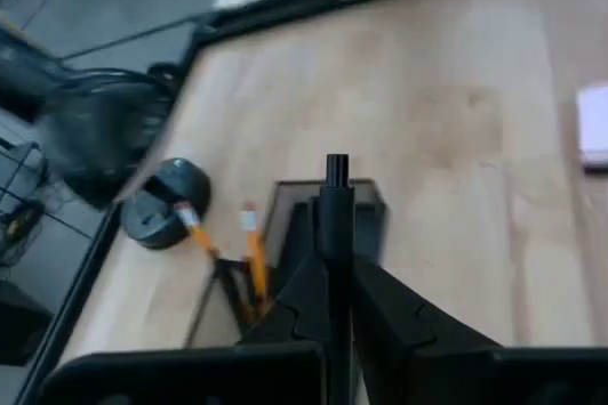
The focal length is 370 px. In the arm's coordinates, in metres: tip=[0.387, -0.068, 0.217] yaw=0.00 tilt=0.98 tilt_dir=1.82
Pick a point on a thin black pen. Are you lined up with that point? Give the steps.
Thin black pen: pixel (335, 227)
Spot straight below the gripper: (339, 267)
Gap right in the picture ≈ 0.003 m
Gap up in the picture ≈ 0.007 m
Picture right, in the arm's axes = (cos(yaw), sin(yaw)) = (cos(0.00), sin(0.00)) = (1.000, 0.000)
Picture up, in the arm's axes = (-sin(yaw), cos(yaw)) = (0.000, 1.000)
Move = gap right · picture right + gap up · picture up = 0.003 · (1.000, 0.000) + 0.007 · (0.000, 1.000) = (0.003, 0.007) m
Target = tip + move = (0.387, -0.068) + (0.003, 0.007) = (0.390, -0.061) m
Length of the move = √(0.003² + 0.007²) = 0.008 m
Lined up (within 0.02 m)? 0.008 < 0.02, so yes
